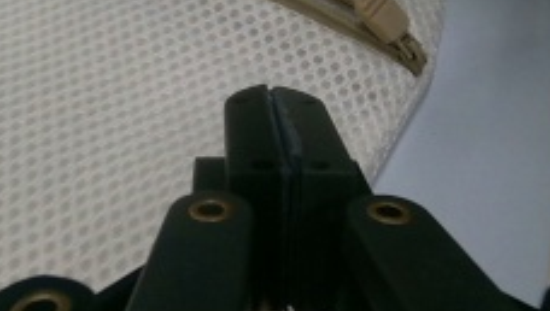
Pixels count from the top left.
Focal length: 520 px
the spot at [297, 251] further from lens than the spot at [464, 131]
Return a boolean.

false

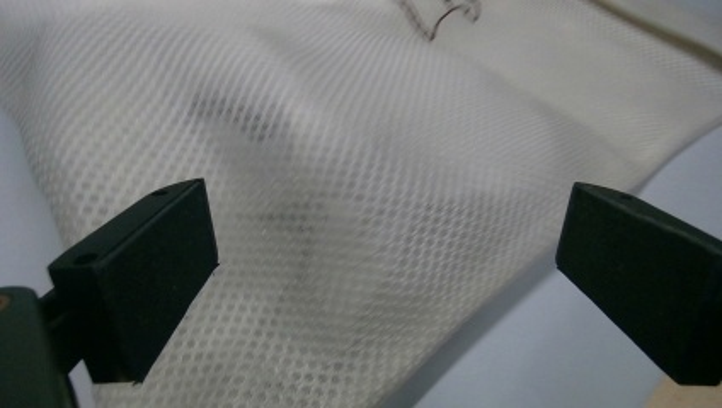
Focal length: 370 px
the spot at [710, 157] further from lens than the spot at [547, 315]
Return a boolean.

true

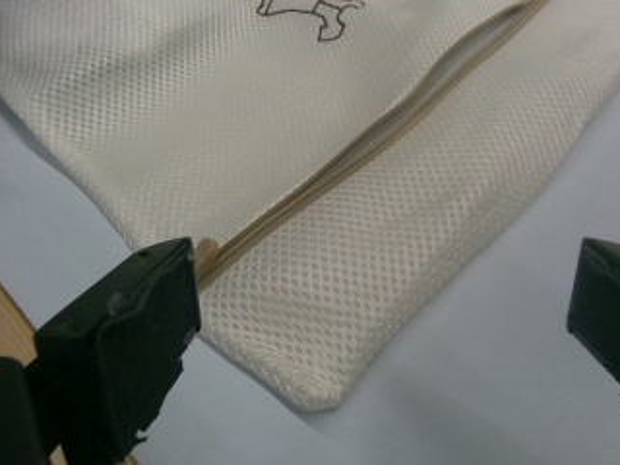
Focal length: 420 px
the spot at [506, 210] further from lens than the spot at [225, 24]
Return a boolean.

false

